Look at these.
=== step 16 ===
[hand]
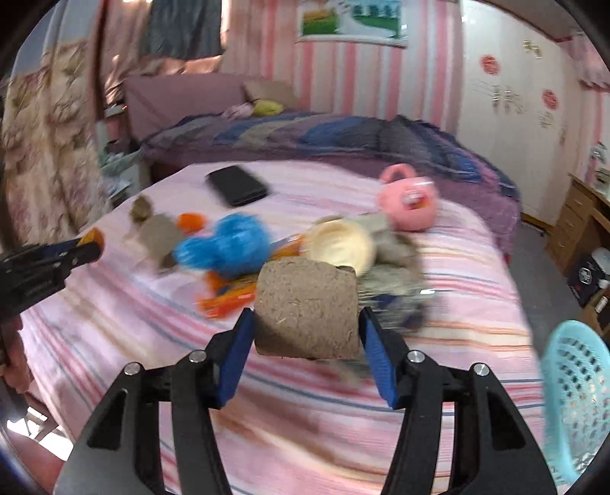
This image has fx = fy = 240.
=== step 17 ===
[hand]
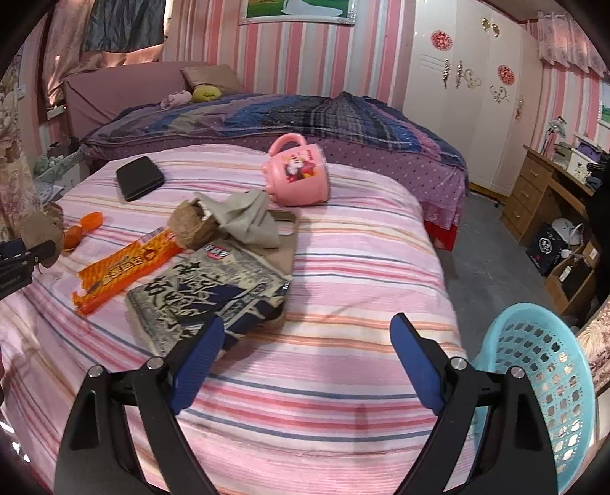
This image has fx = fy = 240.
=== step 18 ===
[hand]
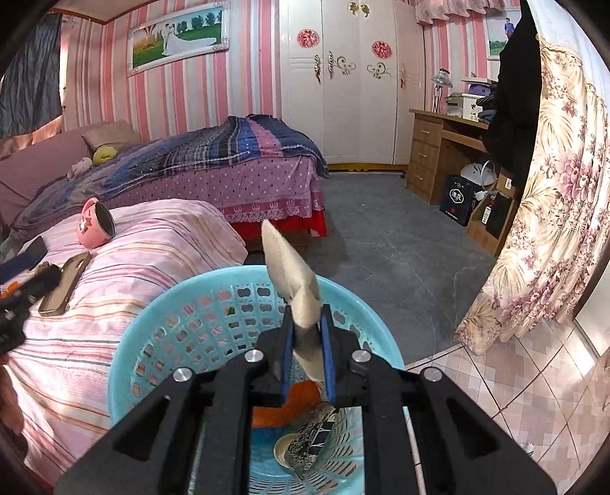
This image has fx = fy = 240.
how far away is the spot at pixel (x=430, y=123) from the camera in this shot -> around 56.0 in
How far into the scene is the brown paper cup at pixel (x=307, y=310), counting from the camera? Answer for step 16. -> around 4.4 in
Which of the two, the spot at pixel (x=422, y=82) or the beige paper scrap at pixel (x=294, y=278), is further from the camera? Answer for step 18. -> the spot at pixel (x=422, y=82)
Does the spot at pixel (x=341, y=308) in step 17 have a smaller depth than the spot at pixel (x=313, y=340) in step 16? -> no
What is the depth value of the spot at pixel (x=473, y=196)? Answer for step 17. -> around 72.5 in
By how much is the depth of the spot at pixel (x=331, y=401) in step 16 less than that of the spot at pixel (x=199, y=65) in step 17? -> 69.1 in
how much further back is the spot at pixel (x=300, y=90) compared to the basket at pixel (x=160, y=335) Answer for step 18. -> around 62.9 in
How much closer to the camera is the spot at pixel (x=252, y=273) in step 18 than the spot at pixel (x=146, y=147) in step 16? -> 34.1 in
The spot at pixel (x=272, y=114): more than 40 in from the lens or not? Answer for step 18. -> yes
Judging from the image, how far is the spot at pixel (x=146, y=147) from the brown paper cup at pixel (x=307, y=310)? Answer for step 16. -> around 61.8 in
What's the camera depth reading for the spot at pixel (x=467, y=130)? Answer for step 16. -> around 60.1 in
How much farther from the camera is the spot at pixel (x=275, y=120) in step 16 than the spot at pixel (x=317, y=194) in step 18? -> 16.2 in
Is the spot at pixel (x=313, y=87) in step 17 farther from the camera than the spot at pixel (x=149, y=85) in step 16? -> yes
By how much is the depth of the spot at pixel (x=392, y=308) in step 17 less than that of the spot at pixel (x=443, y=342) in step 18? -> 19.8 in
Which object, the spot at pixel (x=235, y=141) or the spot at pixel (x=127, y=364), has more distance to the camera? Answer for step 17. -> the spot at pixel (x=235, y=141)
